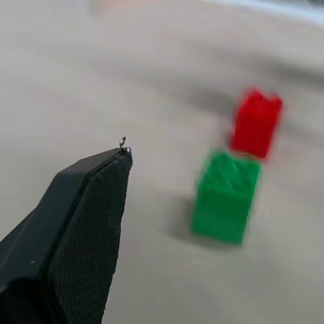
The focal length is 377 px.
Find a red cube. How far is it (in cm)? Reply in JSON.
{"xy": [256, 123], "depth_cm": 27.4}
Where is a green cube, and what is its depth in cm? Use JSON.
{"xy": [227, 197], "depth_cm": 20.0}
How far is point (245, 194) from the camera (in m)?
0.20
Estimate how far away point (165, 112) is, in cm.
32.0
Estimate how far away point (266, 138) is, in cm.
27.7
